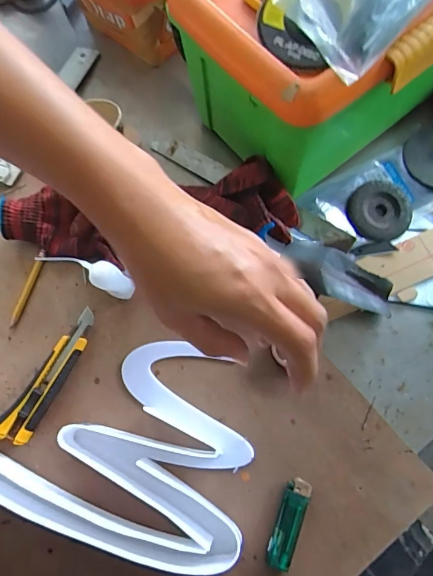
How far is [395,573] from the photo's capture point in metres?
0.545

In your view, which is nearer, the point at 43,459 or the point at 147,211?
the point at 147,211

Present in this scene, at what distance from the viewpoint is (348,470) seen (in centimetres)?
41.5

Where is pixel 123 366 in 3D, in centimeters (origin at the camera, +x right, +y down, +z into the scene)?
(-10.3, 8.8, 45.7)

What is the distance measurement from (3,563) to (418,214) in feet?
1.960

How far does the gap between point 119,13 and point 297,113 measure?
1.140 ft

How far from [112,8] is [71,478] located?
579mm

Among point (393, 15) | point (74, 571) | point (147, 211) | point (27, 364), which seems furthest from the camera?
point (27, 364)

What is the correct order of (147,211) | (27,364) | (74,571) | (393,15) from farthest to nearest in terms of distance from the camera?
(27,364) → (74,571) → (393,15) → (147,211)

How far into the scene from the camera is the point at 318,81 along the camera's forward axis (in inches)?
13.54

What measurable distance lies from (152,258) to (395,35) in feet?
0.962

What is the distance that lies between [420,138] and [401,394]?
33.2 cm

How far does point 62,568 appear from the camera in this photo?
406 millimetres

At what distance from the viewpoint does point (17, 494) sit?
40.0 cm

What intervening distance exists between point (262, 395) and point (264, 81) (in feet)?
1.009

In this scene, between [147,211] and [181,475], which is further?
[181,475]

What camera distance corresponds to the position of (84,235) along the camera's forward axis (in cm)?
48.2

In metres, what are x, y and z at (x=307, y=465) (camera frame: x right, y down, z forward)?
(0.092, 0.180, 0.416)

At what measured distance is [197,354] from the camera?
18.07 inches

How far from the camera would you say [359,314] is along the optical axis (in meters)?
0.481

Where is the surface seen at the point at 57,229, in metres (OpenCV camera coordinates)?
(-0.190, -0.069, 0.492)

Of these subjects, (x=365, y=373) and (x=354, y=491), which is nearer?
(x=354, y=491)

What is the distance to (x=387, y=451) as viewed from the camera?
0.417 m
